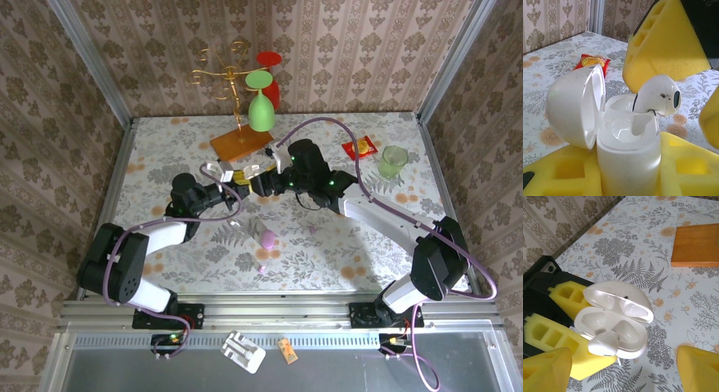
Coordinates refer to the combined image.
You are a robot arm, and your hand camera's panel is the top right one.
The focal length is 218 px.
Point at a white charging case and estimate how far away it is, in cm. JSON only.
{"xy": [628, 153], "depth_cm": 5.9}
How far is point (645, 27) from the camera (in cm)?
14.0
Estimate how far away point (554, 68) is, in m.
0.55
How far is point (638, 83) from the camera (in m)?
0.13
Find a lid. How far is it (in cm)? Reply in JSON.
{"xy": [572, 108], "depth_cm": 6.1}
